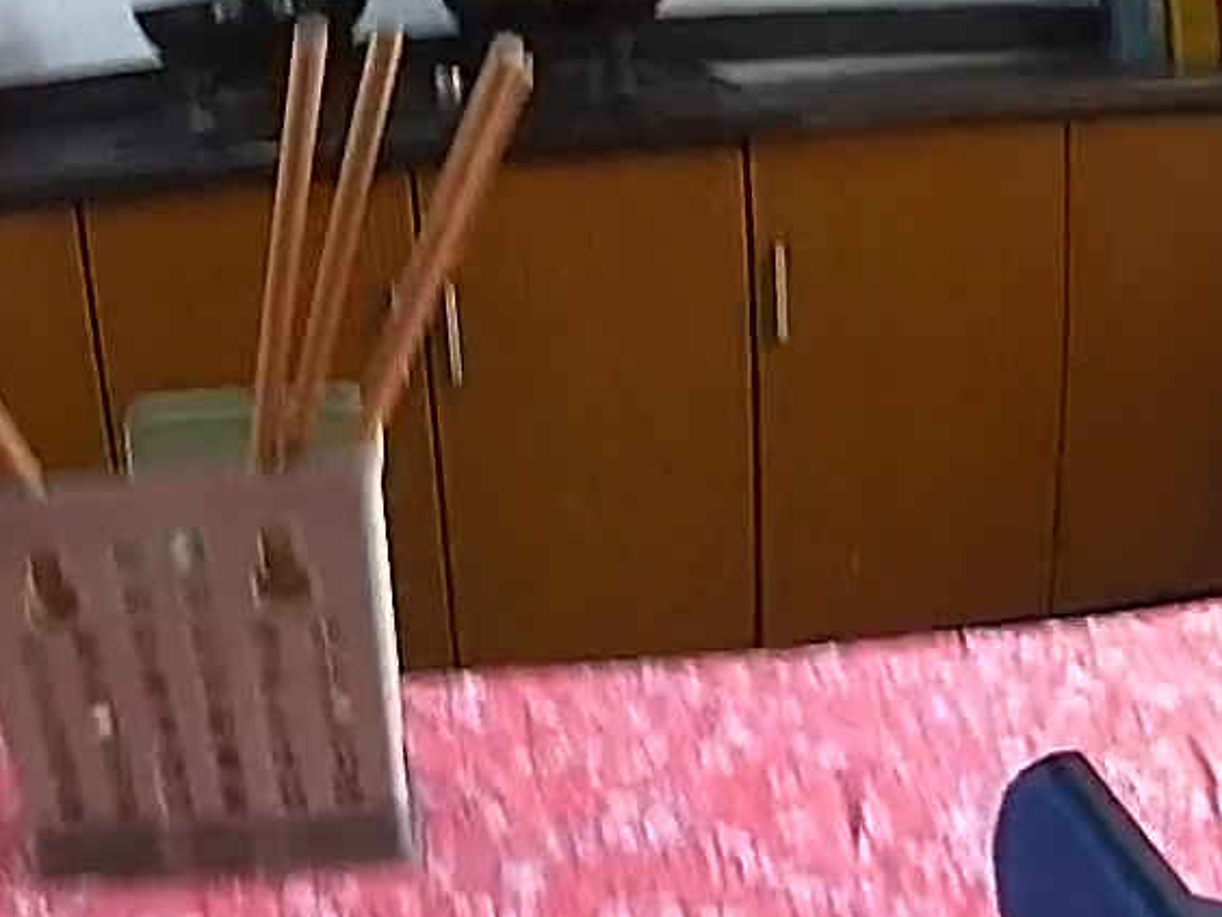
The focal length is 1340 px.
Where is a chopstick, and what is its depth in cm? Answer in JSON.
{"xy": [501, 94], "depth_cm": 32.4}
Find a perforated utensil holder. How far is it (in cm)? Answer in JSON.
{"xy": [187, 642], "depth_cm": 38.3}
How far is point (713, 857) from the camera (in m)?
0.400
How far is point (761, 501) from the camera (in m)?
1.569
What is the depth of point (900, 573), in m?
1.605
